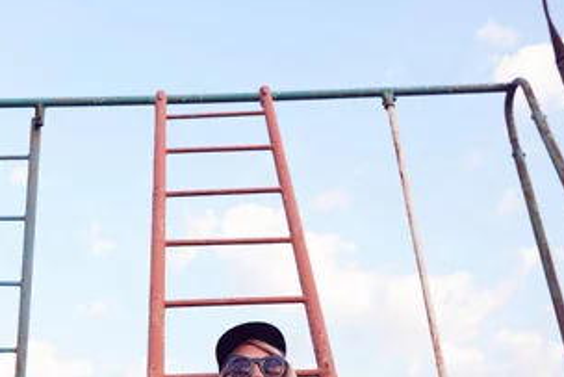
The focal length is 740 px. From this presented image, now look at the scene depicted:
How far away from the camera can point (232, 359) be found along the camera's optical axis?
278 cm

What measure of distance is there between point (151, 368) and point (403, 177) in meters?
1.92

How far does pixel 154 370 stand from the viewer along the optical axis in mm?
3050

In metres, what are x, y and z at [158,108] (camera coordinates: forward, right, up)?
(4.43, -0.75, 0.48)

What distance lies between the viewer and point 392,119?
4609mm

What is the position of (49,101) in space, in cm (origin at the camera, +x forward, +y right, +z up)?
(459, -149, 55)

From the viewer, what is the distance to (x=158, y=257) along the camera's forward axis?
3.48 meters

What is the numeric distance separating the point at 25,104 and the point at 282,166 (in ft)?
5.91

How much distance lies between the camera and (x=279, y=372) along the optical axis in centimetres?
277

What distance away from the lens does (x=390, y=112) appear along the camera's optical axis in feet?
15.2

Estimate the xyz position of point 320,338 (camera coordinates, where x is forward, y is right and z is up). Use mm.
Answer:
(3229, 150, -626)

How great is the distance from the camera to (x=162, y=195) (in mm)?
3800

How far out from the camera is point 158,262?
346 cm

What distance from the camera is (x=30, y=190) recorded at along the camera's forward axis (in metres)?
4.41

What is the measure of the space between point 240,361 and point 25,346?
180 cm

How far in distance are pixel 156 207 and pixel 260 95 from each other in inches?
47.6
